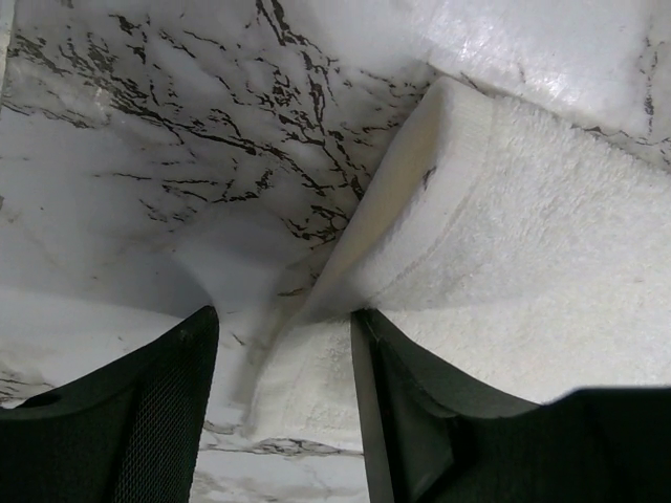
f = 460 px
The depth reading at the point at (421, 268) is fourteen centimetres.
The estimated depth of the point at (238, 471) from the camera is twenty-one centimetres.
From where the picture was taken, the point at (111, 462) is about six centimetres away.
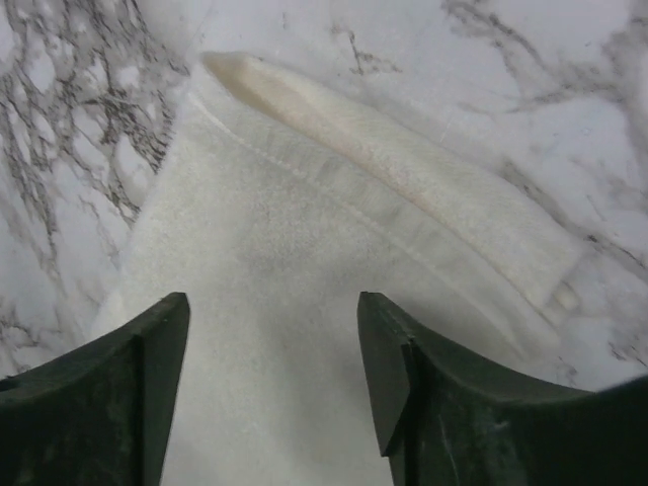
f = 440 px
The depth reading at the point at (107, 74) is twenty-two centimetres.
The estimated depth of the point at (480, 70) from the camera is sixteen centimetres.
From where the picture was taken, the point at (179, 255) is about twenty centimetres away.
